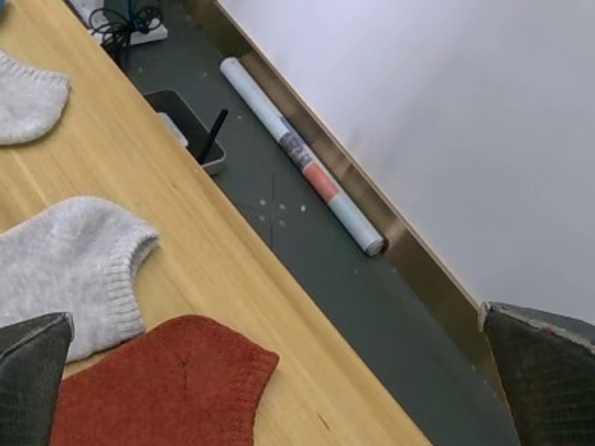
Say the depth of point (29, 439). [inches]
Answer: Estimated at 3.0 in.
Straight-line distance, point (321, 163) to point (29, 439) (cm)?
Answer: Just about 117.5 cm.
